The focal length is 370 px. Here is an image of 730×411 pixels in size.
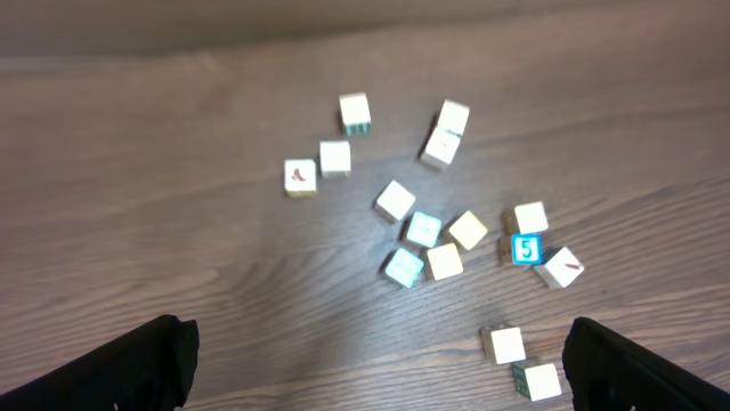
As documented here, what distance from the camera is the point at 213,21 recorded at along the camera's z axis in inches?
16.80

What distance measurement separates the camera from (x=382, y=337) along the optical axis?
0.384m

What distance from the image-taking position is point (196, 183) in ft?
1.319

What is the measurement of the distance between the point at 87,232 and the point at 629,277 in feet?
1.946

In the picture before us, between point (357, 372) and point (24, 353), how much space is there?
32.4 centimetres

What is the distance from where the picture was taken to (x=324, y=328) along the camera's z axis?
382 millimetres

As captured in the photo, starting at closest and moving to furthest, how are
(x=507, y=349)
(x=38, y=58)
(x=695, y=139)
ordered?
(x=507, y=349), (x=38, y=58), (x=695, y=139)

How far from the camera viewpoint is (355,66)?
444mm

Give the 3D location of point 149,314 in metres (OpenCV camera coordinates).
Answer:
(-0.219, 0.109, 0.372)

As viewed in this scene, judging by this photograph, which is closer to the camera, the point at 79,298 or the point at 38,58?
the point at 79,298

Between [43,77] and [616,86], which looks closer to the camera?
[43,77]

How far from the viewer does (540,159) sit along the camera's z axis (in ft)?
1.434

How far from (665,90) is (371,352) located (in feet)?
1.605

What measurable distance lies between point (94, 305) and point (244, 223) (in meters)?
0.168

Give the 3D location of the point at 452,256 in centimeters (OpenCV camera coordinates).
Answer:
(8.7, 5.0, 37.5)

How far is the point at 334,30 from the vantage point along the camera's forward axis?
45.2 centimetres

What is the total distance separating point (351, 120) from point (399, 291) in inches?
7.46

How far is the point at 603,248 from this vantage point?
0.421 m

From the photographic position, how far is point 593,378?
3.20 inches

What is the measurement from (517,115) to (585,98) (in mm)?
95

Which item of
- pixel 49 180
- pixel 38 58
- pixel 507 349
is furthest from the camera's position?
pixel 38 58

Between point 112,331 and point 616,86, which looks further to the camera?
point 616,86

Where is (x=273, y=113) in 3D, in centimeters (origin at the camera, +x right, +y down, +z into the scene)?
(-10.7, -10.7, 42.5)
